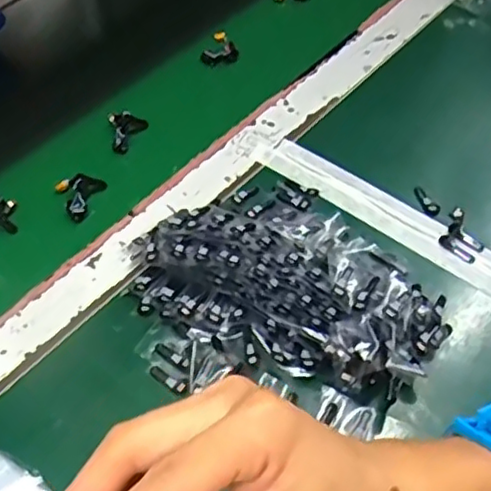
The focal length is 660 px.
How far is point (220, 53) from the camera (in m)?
0.59
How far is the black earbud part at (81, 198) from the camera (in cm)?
50.0
